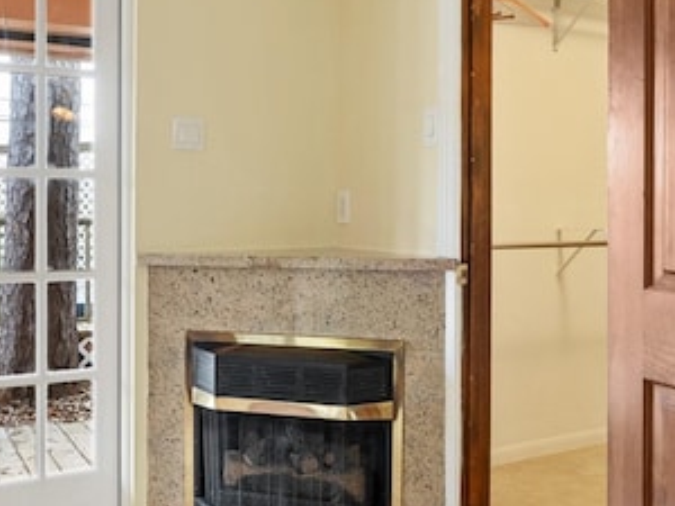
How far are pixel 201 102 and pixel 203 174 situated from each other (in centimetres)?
27

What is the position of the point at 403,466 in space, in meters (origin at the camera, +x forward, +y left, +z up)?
(2.65, -0.22, -0.71)

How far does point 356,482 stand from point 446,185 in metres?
1.04

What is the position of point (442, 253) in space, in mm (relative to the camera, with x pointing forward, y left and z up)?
(2612, -347, 3)

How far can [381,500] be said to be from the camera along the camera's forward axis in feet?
8.75

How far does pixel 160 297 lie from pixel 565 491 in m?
1.90

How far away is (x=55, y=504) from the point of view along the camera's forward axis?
2.85 m

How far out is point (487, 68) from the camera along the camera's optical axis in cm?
257

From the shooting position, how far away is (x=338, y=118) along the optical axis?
3.24 metres

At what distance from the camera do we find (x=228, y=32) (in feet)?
9.79

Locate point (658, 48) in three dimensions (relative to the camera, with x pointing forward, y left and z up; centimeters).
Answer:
(174, -71, 46)

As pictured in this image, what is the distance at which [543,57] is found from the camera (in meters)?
3.68

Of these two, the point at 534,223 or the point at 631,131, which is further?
the point at 534,223

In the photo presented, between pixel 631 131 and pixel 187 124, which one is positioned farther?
pixel 187 124

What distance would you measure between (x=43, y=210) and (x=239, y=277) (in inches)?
29.1

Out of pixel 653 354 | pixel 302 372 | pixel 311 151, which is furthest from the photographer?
pixel 311 151

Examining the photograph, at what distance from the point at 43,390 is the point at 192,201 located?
34.0 inches

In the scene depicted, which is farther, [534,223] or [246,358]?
[534,223]

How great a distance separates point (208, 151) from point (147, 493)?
129cm

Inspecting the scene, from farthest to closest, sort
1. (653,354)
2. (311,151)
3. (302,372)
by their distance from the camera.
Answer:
(311,151), (302,372), (653,354)

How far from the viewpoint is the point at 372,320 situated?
2674mm

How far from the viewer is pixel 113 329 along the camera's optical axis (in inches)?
115

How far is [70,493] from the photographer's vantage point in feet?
9.42
